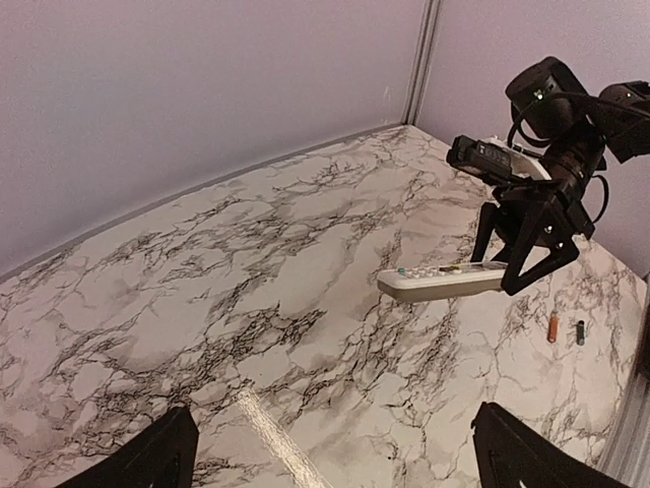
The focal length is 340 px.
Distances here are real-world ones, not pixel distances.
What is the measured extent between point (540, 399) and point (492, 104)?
646 mm

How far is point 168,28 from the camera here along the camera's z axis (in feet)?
1.271

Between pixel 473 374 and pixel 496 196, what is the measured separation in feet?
0.662

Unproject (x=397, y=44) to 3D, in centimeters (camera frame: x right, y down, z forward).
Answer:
(15.7, -48.9, 70.2)

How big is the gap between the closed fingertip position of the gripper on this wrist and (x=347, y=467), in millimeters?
237

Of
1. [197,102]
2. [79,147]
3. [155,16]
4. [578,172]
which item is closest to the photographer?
[578,172]

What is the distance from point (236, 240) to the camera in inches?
18.82

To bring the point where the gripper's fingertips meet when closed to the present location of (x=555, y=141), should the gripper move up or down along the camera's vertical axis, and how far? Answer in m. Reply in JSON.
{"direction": "up", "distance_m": 0.162}

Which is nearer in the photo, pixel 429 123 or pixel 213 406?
pixel 213 406

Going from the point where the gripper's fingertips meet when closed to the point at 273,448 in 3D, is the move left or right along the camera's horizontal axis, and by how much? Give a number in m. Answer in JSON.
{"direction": "left", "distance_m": 0.055}

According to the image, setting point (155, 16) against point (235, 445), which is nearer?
point (235, 445)

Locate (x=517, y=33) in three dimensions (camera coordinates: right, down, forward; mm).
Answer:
(402, -470, 563)

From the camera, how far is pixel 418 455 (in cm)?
28.8

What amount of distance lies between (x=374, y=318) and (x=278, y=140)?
42.9 cm

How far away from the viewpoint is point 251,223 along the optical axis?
0.508 metres

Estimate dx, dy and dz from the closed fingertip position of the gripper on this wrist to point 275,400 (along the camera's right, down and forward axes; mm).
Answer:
(-57, 97, 228)

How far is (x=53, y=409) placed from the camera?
263 mm

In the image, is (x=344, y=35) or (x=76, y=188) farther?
(x=344, y=35)

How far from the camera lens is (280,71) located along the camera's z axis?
1.851 ft

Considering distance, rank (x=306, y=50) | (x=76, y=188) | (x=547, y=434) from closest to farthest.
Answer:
(x=547, y=434)
(x=76, y=188)
(x=306, y=50)

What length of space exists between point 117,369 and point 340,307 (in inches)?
10.83

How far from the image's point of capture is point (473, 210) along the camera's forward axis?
592 millimetres

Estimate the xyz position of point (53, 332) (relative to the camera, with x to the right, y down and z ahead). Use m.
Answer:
(-0.352, 0.104, 0.328)

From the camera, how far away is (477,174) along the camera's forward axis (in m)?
0.277

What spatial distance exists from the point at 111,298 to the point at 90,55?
333 mm

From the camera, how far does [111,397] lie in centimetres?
29.1

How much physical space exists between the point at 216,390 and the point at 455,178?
1.937 ft
